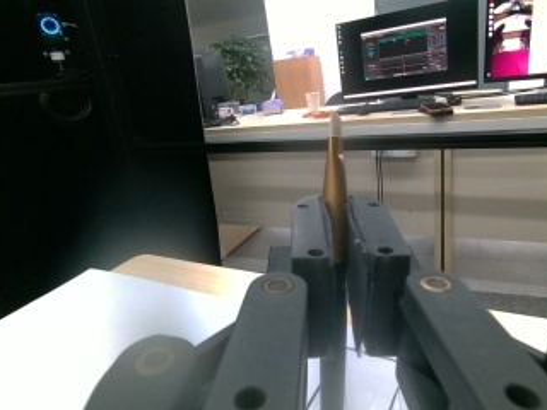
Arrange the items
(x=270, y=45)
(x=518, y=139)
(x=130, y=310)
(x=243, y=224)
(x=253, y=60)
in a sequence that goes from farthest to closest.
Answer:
(x=253, y=60), (x=270, y=45), (x=243, y=224), (x=518, y=139), (x=130, y=310)

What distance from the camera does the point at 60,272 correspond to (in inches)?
58.57

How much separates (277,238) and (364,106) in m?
0.97

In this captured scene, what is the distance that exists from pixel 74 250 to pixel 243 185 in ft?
2.56

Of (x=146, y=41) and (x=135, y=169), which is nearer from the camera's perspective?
(x=146, y=41)

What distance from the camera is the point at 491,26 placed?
4.520 ft

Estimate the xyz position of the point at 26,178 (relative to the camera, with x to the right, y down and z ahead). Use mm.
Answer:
(-865, -94, 1375)

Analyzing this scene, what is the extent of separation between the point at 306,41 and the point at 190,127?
281.9cm

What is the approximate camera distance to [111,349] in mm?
462

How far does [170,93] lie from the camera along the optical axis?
144.5 cm

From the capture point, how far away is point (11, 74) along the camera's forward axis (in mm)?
1394

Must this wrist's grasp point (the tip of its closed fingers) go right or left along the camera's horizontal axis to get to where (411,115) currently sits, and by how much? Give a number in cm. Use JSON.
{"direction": "right", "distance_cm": 50.4}

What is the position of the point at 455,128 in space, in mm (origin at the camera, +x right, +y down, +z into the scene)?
(601, -251, 1177)

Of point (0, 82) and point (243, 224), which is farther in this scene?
point (243, 224)

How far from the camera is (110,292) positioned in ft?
1.95

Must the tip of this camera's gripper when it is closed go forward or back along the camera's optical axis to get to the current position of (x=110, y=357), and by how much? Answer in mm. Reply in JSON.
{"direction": "forward", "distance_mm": 336}

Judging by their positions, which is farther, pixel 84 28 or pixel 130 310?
pixel 84 28

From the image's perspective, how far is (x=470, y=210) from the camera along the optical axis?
1.38 metres

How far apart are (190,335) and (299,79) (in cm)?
368.0

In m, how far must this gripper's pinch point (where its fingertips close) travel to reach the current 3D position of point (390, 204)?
1.50

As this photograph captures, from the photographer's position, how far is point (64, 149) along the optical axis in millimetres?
1521

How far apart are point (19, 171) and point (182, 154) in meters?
0.55

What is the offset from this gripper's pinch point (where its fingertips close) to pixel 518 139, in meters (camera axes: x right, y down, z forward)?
(0.592, -0.170, 0.760)

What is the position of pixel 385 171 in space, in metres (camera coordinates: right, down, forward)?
(0.459, -0.136, 1.486)

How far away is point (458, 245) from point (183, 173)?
52.11 inches

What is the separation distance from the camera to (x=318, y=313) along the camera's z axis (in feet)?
0.26

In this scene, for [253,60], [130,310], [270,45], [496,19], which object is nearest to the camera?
[130,310]
